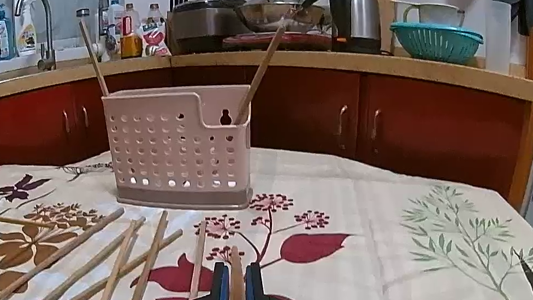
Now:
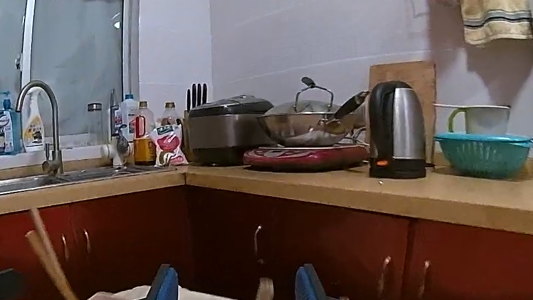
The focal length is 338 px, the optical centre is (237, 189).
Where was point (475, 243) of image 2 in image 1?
[416, 93]
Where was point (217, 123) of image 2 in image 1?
[198, 16]
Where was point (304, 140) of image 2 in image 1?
[276, 27]
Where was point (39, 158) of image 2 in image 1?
[33, 60]
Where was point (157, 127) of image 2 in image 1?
[142, 25]
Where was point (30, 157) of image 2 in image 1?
[24, 60]
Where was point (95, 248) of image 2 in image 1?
[92, 122]
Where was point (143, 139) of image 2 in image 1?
[130, 36]
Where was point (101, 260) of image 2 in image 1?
[97, 134]
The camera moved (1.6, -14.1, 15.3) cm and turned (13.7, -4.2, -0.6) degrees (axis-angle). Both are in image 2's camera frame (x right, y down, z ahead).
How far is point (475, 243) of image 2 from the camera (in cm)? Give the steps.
In image 1: (416, 93)
Lens distortion: too large to triangulate
Estimated depth ≈ 46.5 cm
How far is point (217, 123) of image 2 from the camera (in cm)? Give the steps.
In image 1: (198, 16)
Lens distortion: too large to triangulate
Estimated depth ≈ 115.2 cm
